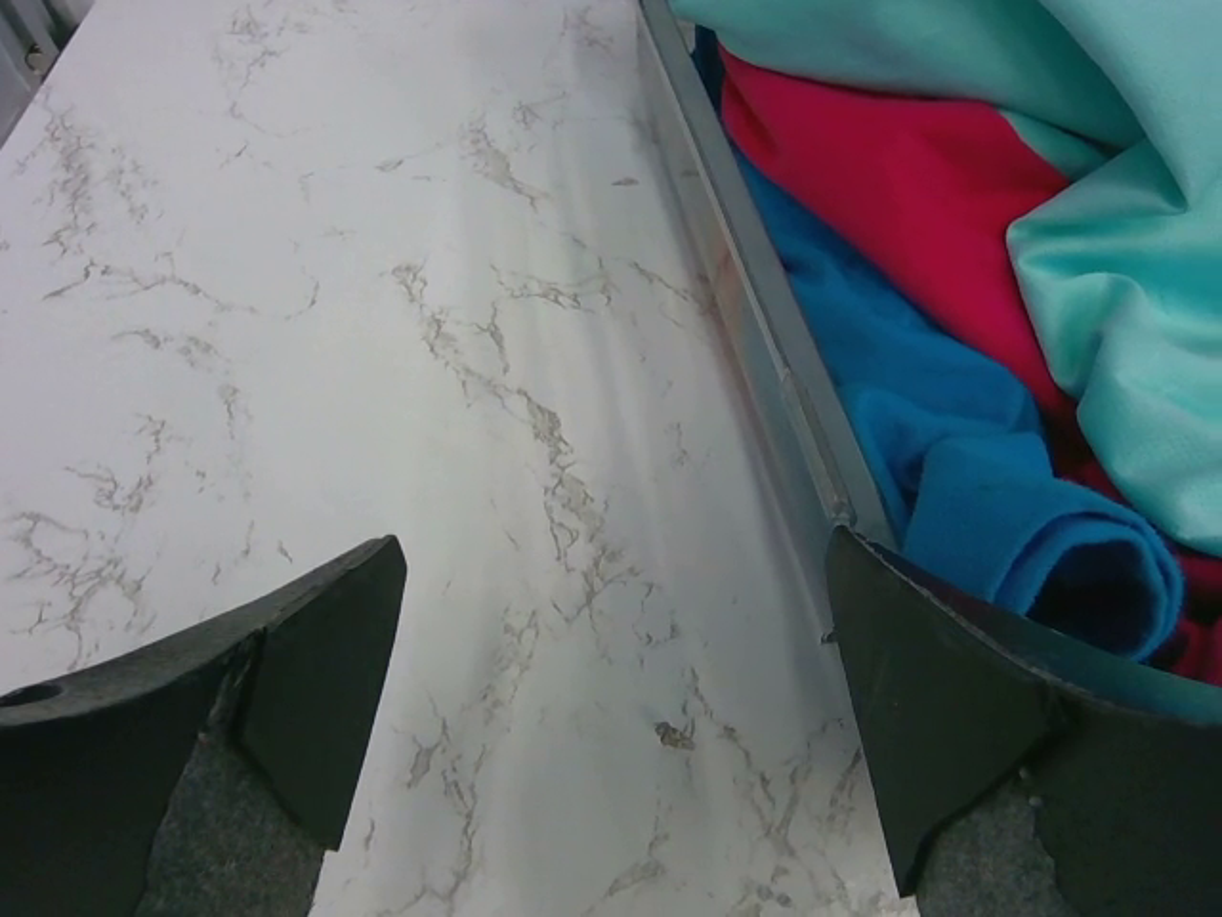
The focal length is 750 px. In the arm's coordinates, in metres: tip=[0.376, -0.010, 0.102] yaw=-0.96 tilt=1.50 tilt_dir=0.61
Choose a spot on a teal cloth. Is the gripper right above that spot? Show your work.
Teal cloth: pixel (1117, 258)
Where the gripper would land: (609, 698)
Error right in the image ≈ 0.144 m
Error up in the image ≈ 0.097 m
Image right, in the arm's axes = (cos(yaw), sin(yaw)) = (cos(-0.96), sin(-0.96)) = (0.574, -0.819)
Image up, in the arm's axes = (-sin(yaw), cos(yaw)) = (0.819, 0.574)
Move = error right × image right + error up × image up = 0.144 × (0.574, -0.819) + 0.097 × (0.819, 0.574) = (0.162, -0.062) m
New position = tip + move = (0.376, -0.010) + (0.162, -0.062) = (0.538, -0.072) m
Length of the move = √(0.162² + (-0.062)²) = 0.173 m
Lined up (within 0.02 m)? 0.173 ≥ 0.02, so no
